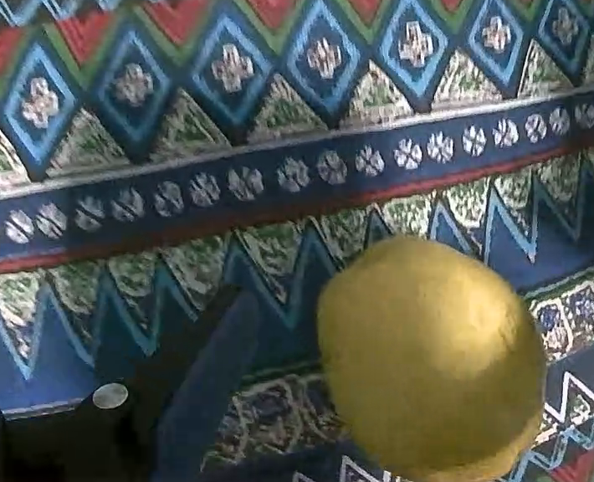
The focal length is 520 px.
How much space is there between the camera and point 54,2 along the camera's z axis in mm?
163

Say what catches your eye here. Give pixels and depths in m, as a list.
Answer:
- yellow fruit [430, 362]: 0.119 m

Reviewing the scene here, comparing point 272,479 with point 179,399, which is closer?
point 179,399

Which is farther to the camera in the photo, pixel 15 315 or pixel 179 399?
pixel 15 315

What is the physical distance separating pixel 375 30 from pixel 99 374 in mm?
160

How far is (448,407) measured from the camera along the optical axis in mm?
117

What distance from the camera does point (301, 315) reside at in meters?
0.175

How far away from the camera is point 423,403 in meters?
0.119

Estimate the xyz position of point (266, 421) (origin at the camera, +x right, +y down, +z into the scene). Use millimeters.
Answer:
(-13, 61, 169)

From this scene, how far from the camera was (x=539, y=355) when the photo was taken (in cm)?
12.4

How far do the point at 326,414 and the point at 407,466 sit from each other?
0.050 m

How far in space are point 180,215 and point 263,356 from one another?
5.5cm

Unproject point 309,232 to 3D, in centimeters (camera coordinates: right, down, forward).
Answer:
(0.4, -0.3, 17.8)

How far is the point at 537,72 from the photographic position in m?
0.189

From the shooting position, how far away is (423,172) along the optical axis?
0.183 metres

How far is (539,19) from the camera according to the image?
187 millimetres

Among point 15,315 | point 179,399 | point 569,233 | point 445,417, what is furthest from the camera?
point 569,233

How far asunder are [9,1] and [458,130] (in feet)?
0.601
